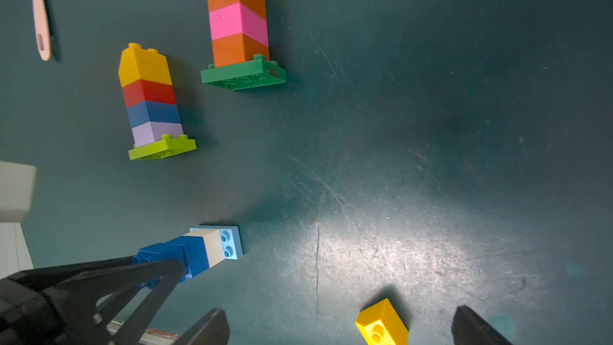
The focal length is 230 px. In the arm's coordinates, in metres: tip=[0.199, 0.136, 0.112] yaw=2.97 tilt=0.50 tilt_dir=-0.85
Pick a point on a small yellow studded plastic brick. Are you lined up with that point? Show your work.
Small yellow studded plastic brick: pixel (381, 327)
Going straight down, the gripper lands at: (386, 237)
Error right in the image ≈ 0.004 m
Error up in the image ≈ -0.057 m
Image right, in the arm's axes = (cos(yaw), sin(yaw)) = (cos(2.97), sin(2.97)) = (-0.985, 0.171)
Image up, in the arm's axes = (-sin(yaw), cos(yaw)) = (-0.171, -0.985)
Move = error right × image right + error up × image up = 0.004 × (-0.985, 0.171) + (-0.057) × (-0.171, -0.985) = (0.006, 0.057) m
Goal = tip + move = (0.199, 0.136) + (0.006, 0.057) = (0.205, 0.193) m
Length of the move = √(0.006² + 0.057²) = 0.057 m
Lined up (within 0.02 m)? 0.057 ≥ 0.02, so no
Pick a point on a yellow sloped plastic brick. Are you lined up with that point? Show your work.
Yellow sloped plastic brick: pixel (144, 65)
Going straight down, the gripper lands at: (386, 237)
Error right in the image ≈ -0.237 m
Error up in the image ≈ 0.142 m
Image right, in the arm's axes = (cos(yaw), sin(yaw)) = (cos(2.97), sin(2.97)) = (-0.985, 0.171)
Image up, in the arm's axes = (-sin(yaw), cos(yaw)) = (-0.171, -0.985)
Move = error right × image right + error up × image up = -0.237 × (-0.985, 0.171) + 0.142 × (-0.171, -0.985) = (0.209, -0.180) m
Goal = tip + move = (0.199, 0.136) + (0.209, -0.180) = (0.408, -0.044) m
Length of the move = √(0.209² + (-0.180)²) = 0.276 m
Lined up (within 0.02 m)? 0.276 ≥ 0.02, so no
